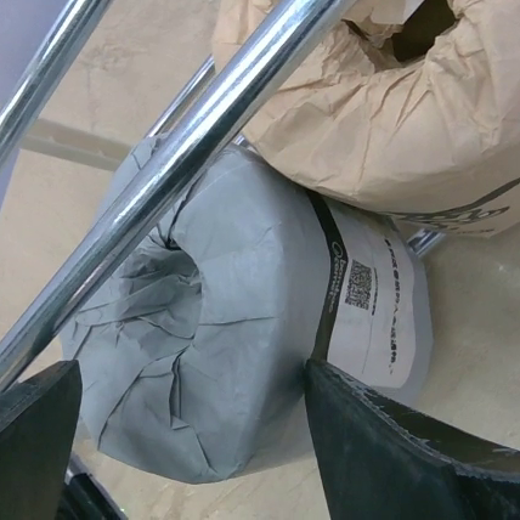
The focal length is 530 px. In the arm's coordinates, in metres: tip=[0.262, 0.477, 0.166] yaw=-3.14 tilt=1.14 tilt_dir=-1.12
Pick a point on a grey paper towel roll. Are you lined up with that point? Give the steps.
Grey paper towel roll: pixel (264, 267)
Where the gripper would land if lowered vertically: (194, 365)
Gap right in the image ~ 0.023 m
Gap up in the image ~ 0.025 m
Image right, in the arm's axes = (cos(yaw), sin(yaw)) = (cos(-3.14), sin(-3.14)) = (-1.000, -0.002)
Image up, in the arm's axes = (-sin(yaw), cos(yaw)) = (0.002, -1.000)
Move = gap right * image right + gap up * image up = 0.023 * (-1.000, -0.002) + 0.025 * (0.002, -1.000) = (-0.023, -0.025) m
New position = tip + move = (0.262, 0.477) + (-0.023, -0.025) = (0.239, 0.452) m
Length of the move = sqrt((-0.023)**2 + (-0.025)**2) = 0.034 m
Lined up (within 0.02 m)? 0.034 >= 0.02, so no
